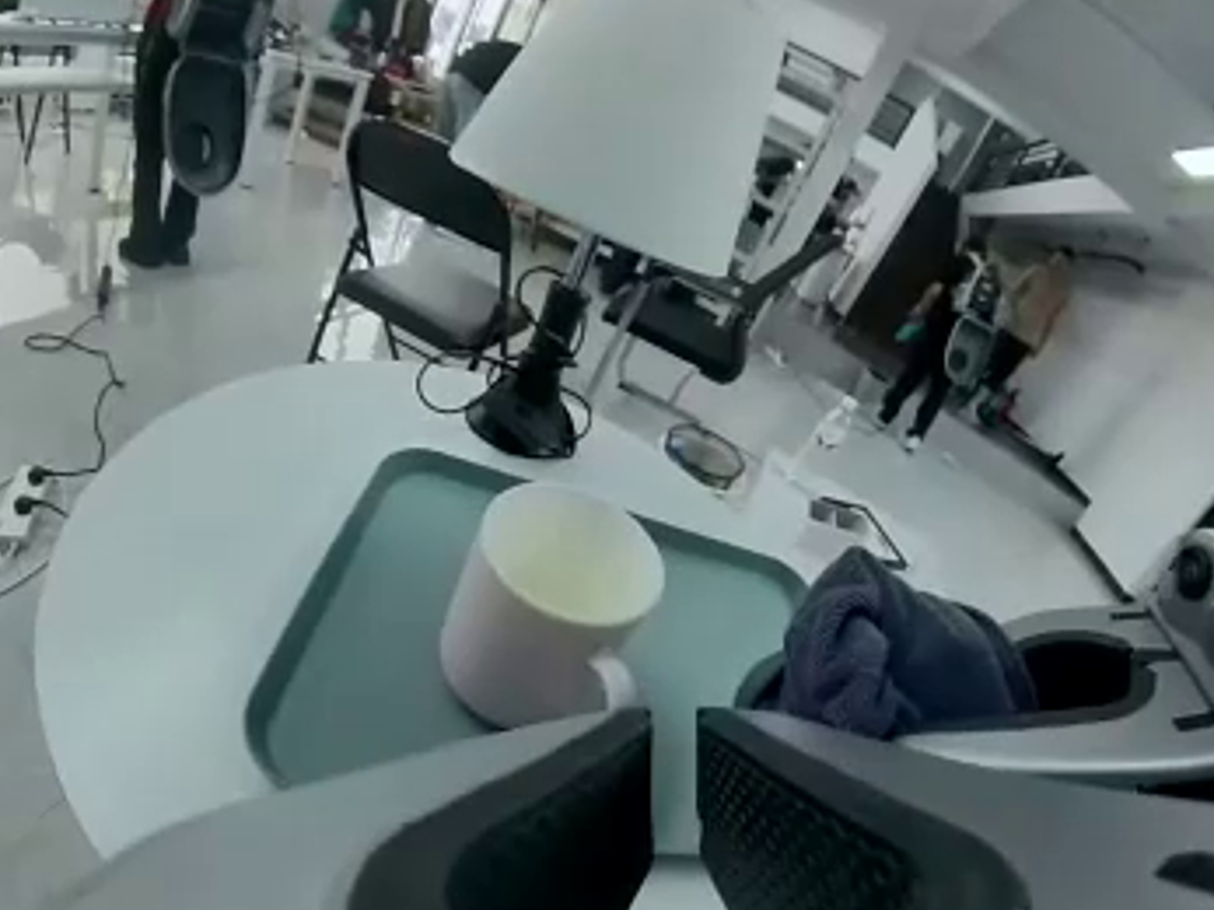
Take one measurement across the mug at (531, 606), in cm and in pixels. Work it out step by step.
True size ≈ 7.3 cm
Endpoints: (455, 589), (633, 629)
Size in the image = sqrt((633 - 455)^2 + (629 - 589)^2) = 182 px
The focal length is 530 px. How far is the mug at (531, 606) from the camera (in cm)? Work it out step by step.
Depth = focal length * true size / size in the image = 530 * 7.3 / 182 = 21.3 cm
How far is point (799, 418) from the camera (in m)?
3.062
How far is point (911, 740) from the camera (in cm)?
13.1
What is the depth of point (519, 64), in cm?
27.1
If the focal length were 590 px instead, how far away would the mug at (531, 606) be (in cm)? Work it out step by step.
Depth = focal length * true size / size in the image = 590 * 7.3 / 182 = 23.7 cm
